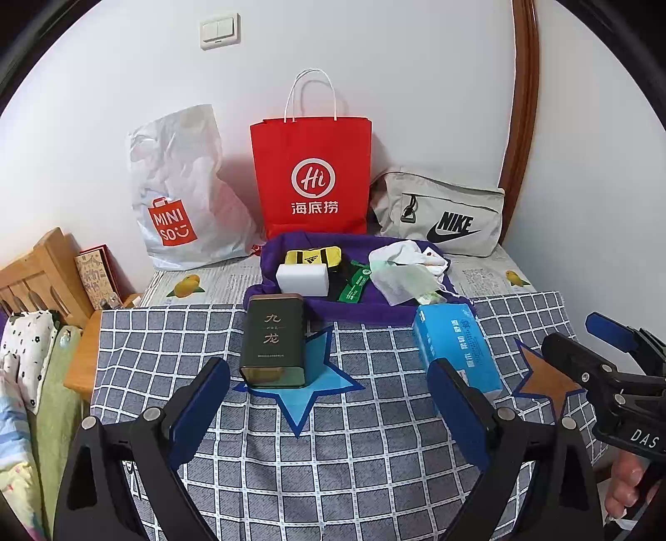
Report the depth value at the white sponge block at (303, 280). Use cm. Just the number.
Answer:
41.4
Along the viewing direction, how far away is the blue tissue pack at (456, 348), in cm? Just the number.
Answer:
30.0
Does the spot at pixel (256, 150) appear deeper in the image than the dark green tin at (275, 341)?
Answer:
Yes.
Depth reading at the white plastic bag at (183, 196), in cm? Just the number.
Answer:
36.9
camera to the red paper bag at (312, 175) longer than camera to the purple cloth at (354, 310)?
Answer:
Yes.
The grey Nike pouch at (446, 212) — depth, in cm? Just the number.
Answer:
50.3
